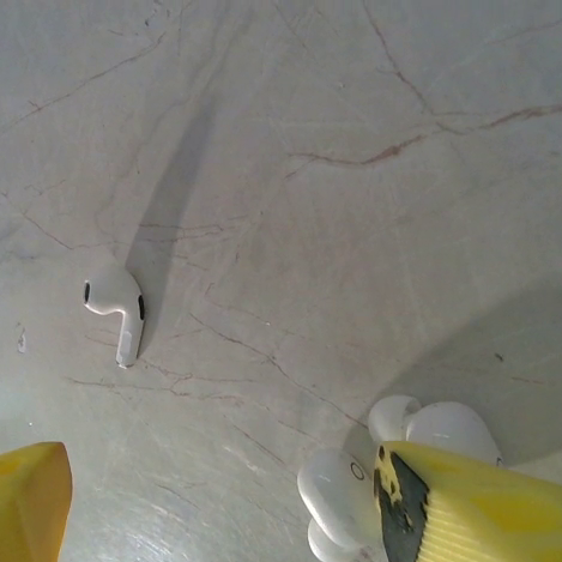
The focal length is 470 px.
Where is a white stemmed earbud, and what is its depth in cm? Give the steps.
Location: (115, 306)
Opposite edges: (98, 271), (139, 344)
Size in pixels = sqrt((139 - 98)**2 + (344 - 271)**2) = 84 px
True size ~ 2.6 cm
Depth = focal length * true size / size in pixels = 470 * 2.6 / 84 = 14.5 cm
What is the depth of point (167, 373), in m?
0.144
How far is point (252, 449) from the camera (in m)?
0.128
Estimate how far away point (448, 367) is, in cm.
9.5
